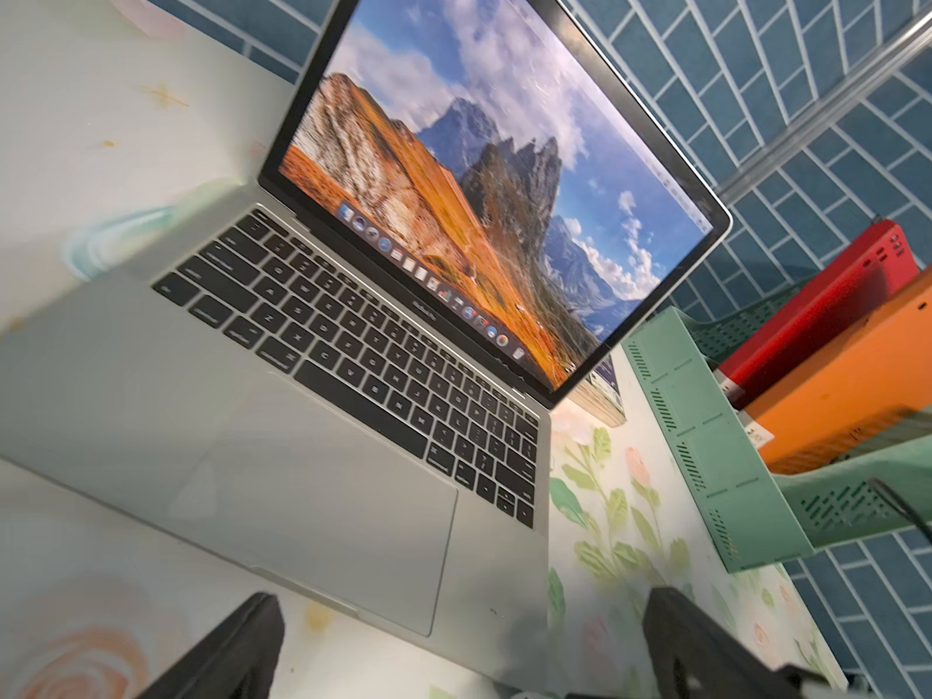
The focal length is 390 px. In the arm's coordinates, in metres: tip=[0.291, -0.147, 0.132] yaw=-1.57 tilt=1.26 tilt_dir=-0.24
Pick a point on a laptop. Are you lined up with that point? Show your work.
Laptop: pixel (299, 387)
Spot straight below the gripper: (290, 658)
Error right in the image: about -0.033 m, ignoring height (the point only appears right of the landing spot because of the viewpoint)
Error up in the image: about 0.123 m
Image right, in the arm's axes = (cos(yaw), sin(yaw)) = (cos(-1.57), sin(-1.57)) = (0.001, -1.000)
Image up, in the arm's axes = (-sin(yaw), cos(yaw)) = (1.000, 0.001)
Move = error right * image right + error up * image up = -0.033 * (0.001, -1.000) + 0.123 * (1.000, 0.001) = (0.123, 0.033) m
Goal = tip + move = (0.291, -0.147) + (0.123, 0.033) = (0.414, -0.114) m
Length of the move = sqrt(0.123^2 + 0.033^2) = 0.127 m
Lined up (within 0.02 m)? 0.127 >= 0.02, so no
